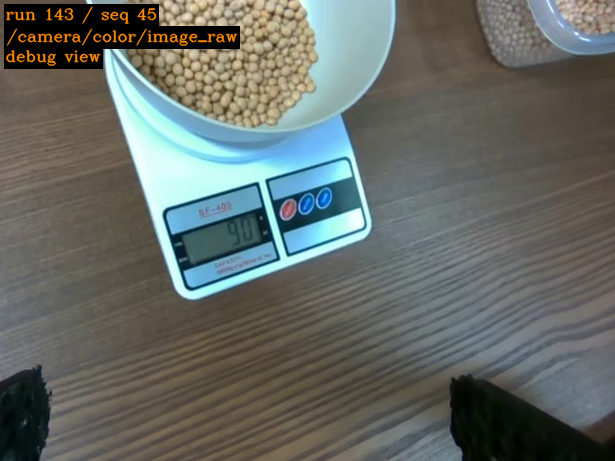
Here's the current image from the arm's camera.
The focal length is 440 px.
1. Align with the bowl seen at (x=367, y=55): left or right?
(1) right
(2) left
1
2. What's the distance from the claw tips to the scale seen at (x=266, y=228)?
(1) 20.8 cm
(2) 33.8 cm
1
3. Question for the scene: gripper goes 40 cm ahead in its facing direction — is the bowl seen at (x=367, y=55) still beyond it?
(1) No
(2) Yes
1
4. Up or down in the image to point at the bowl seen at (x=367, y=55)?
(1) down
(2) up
2
